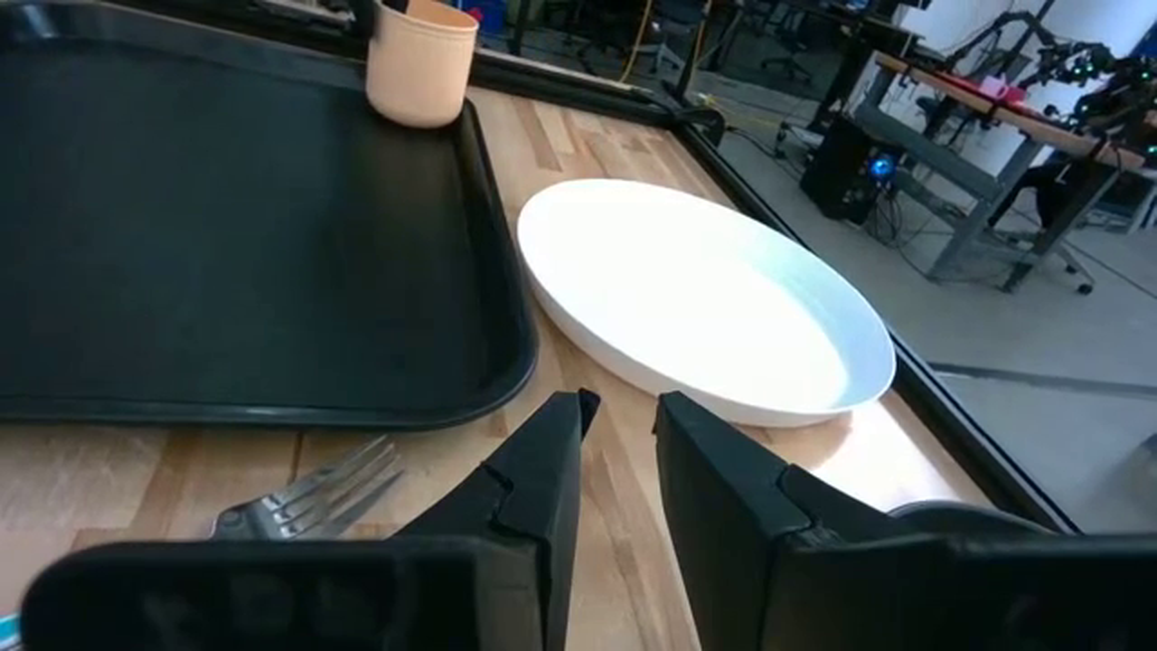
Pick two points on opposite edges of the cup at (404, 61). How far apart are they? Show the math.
True span ≈ 8.5 cm
Edges: (367, 56), (469, 70)
Apparent span = sqrt((469 - 367)^2 + (70 - 56)^2) = 103 px
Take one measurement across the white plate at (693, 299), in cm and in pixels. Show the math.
True span ≈ 24.6 cm
Edges: (520, 239), (894, 373)
Apparent span = sqrt((894 - 520)^2 + (373 - 239)^2) = 397 px
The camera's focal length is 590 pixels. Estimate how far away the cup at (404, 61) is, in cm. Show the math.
Depth = focal length * true span / apparent span = 590 * 8.5 / 103 = 48.7 cm
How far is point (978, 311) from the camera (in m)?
3.138
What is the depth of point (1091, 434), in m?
2.439
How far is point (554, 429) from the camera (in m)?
0.087
